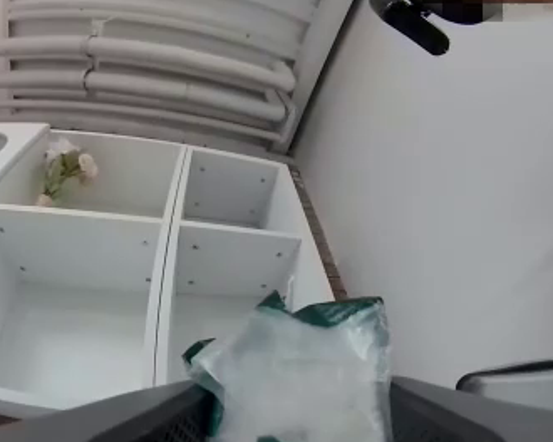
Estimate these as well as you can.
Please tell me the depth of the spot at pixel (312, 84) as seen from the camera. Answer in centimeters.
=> Roughly 137.9 centimeters from the viewpoint.
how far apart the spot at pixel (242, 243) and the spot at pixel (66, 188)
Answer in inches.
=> Estimated: 20.5 inches.
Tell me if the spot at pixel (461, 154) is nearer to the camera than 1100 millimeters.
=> yes
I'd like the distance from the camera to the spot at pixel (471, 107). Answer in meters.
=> 0.531 meters.
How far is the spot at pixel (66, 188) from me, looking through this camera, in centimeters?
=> Around 58.5 centimeters.
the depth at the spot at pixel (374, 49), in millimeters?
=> Roughly 959 millimeters from the viewpoint.
